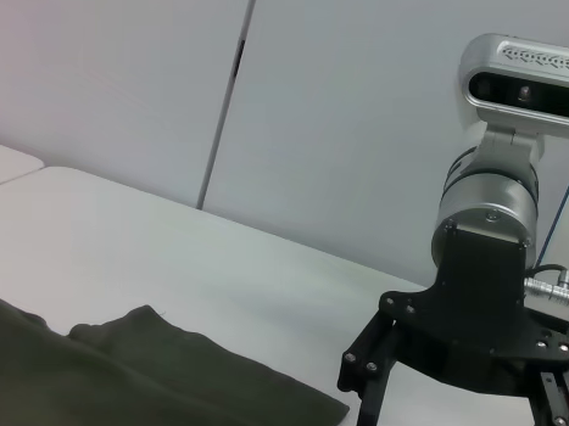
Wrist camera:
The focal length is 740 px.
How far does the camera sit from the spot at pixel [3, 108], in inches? 33.6
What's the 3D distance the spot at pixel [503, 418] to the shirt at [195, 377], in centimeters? 25.1
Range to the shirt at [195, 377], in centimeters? 51.0
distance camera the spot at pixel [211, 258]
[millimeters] 723
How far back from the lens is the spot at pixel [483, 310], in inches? 14.6
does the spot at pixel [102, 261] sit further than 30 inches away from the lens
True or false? false
